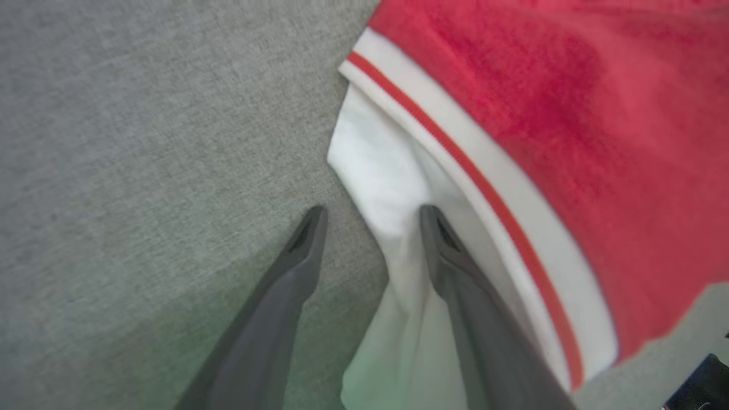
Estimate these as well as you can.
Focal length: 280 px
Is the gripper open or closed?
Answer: The gripper is open, with a gap between its two fingers.
Say the depth of the point at (x=375, y=170). Use centimeters. Round it. Leave out the unit.
Answer: 10
Checking: how far is point (x=130, y=221) from my camera right now? Use centimeters. Round it. Leave out the unit.
Answer: 8
I'd like the distance from the camera to point (x=259, y=249). Use centimeters. Round it. Leave out the unit.
Answer: 9
What's the distance from my viewpoint to point (x=78, y=173)? Use centimeters. Round it. Leave out the unit.
Answer: 8
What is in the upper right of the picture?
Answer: It is a piece of red fabric with a white band that has a red stripe along it.
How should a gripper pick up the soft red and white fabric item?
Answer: Pinch a fold of the fabric gently and lift it slowly so it doesn't slip or snag.
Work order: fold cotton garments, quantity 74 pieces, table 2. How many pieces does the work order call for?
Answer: The work order calls for 74 pieces.
